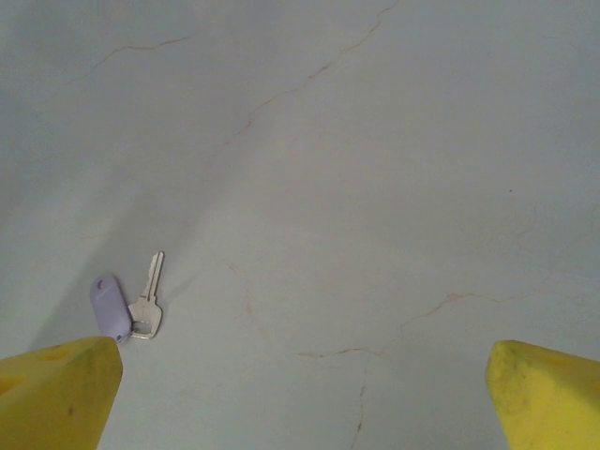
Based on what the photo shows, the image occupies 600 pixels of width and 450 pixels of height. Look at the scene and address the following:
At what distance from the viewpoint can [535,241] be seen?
178 millimetres

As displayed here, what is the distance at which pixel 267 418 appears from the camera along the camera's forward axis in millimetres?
185

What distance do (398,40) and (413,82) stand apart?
3.6 cm

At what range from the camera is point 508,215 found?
0.185 metres

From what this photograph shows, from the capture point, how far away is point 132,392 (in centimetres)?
20.8

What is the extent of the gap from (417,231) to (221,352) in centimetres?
12.5

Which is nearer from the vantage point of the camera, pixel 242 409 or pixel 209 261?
pixel 242 409

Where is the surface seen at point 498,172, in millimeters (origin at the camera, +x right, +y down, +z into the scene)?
(106, -27, 193)

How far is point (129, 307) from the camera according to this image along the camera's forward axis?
0.225m

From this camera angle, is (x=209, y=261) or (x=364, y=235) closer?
(x=364, y=235)

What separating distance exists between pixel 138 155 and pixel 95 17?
6.81 inches

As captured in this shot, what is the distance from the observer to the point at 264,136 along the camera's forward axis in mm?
241

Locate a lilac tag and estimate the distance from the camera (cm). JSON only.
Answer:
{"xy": [110, 307], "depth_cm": 22.5}

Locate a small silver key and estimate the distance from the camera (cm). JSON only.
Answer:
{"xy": [147, 298], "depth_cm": 22.4}

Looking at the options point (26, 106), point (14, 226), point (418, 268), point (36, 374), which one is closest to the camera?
point (36, 374)

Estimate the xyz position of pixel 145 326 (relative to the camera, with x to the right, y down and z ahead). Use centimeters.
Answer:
(-9.1, 6.1, 21.8)

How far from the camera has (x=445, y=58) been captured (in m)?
0.224

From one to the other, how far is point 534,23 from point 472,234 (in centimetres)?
13.7

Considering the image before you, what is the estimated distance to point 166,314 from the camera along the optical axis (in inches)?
8.60
